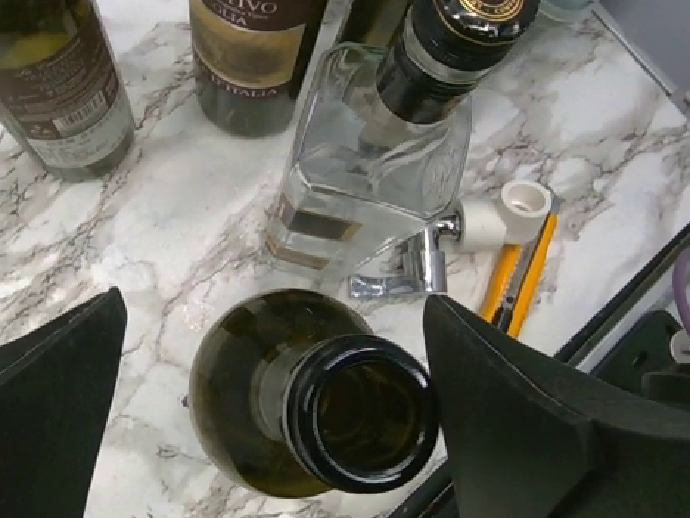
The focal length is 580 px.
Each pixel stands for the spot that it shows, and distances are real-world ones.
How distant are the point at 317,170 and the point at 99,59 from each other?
0.139 m

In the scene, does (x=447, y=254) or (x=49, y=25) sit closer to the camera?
(x=49, y=25)

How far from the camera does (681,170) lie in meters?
0.489

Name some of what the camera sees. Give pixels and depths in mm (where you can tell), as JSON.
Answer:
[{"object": "clear glass bottle", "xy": [376, 170]}, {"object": "wine bottle", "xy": [323, 412], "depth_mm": 106}]

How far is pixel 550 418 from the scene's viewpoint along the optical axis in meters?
0.079

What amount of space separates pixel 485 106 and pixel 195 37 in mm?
245

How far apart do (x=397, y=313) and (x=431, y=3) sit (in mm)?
290

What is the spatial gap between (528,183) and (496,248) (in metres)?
0.049

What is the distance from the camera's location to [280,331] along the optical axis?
19.0cm

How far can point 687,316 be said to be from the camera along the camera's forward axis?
1.240 feet

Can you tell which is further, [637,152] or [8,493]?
[637,152]

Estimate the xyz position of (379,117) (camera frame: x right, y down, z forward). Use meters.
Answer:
(0.011, -0.048, 0.194)

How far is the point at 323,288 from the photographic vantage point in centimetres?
40.6

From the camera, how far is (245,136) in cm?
41.2

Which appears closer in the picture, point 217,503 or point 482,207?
point 217,503

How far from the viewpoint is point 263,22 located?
0.266 m

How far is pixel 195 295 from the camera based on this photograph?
0.385 metres

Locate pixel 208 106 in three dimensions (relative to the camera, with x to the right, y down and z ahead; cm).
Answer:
(-9.3, -10.4, 38.4)
